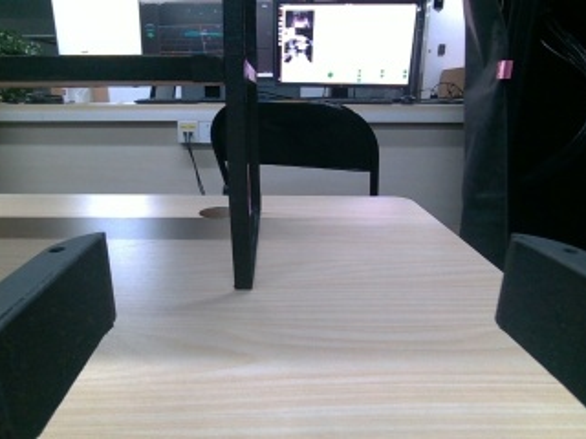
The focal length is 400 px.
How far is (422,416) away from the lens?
119 millimetres

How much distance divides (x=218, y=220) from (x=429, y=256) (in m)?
0.165

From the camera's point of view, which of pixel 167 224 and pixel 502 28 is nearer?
pixel 167 224

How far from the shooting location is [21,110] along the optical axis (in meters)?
1.393

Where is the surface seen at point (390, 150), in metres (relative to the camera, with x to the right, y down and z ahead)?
(0.344, -0.243, 1.431)

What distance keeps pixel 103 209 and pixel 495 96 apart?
102.3 centimetres

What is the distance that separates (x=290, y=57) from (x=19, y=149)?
120.3 centimetres

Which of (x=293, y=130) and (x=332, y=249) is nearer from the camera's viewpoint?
(x=332, y=249)

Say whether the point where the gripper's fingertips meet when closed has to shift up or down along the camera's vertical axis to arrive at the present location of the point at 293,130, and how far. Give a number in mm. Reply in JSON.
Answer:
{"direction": "up", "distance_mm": 214}

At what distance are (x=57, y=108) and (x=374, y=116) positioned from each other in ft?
3.785

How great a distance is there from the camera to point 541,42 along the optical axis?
3.973ft

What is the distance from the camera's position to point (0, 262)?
229mm

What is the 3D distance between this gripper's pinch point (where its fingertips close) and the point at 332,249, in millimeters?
149

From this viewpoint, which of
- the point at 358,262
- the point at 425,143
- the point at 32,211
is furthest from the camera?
the point at 425,143

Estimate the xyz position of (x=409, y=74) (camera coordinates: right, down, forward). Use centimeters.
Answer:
(52.0, -65.3, 181.7)

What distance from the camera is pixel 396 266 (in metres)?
0.234

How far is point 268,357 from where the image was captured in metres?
0.143

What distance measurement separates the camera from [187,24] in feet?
5.900

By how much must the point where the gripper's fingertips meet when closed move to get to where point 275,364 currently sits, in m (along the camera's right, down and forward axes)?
(-0.008, 0.045, 0.027)

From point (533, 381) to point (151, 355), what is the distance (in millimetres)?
132

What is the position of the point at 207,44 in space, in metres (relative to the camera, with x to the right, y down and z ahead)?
(-0.396, -0.813, 1.827)

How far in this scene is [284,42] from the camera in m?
1.835

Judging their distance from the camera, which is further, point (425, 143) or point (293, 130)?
point (425, 143)

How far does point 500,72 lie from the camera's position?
1.030 m

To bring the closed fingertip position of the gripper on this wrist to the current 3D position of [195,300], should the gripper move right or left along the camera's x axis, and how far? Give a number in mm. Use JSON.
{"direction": "left", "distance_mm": 48}

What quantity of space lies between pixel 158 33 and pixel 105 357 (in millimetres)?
1980

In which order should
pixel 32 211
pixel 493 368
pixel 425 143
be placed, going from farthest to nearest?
pixel 425 143 > pixel 32 211 > pixel 493 368
